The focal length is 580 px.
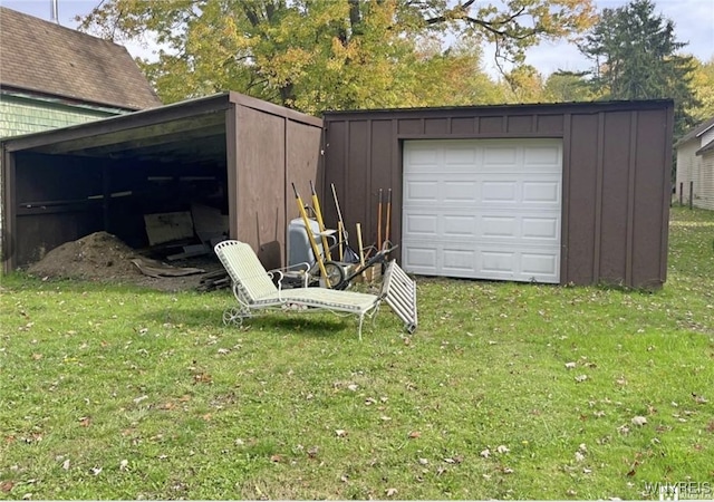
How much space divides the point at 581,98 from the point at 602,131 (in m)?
29.3

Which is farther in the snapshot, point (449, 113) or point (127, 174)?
point (127, 174)

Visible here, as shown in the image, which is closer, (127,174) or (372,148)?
(372,148)

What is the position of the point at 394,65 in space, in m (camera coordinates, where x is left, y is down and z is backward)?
(-0.96, -4.78, -14.91)

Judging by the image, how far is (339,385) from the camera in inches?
153

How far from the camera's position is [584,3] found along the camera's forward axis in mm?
15203

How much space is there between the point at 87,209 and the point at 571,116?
836 cm

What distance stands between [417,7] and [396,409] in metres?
14.3

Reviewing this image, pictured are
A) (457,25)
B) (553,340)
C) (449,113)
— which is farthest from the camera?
(457,25)

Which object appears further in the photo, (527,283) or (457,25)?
(457,25)

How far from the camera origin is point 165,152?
1095cm

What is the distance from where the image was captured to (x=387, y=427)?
10.6 ft

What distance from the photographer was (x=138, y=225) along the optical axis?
38.5 feet

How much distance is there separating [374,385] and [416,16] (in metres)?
13.7

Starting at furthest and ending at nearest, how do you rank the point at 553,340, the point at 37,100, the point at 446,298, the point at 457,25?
1. the point at 457,25
2. the point at 37,100
3. the point at 446,298
4. the point at 553,340

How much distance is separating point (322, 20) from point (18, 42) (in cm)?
644

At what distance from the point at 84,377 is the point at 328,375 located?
67.0 inches

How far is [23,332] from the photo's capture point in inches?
205

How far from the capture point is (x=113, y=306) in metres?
6.41

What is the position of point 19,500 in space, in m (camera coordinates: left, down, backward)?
(1.47, 1.08, -2.51)

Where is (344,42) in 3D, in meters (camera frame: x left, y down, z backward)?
(0.32, -5.24, -14.56)

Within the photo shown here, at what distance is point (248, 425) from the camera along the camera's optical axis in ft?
10.7

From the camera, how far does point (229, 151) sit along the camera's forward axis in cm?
689
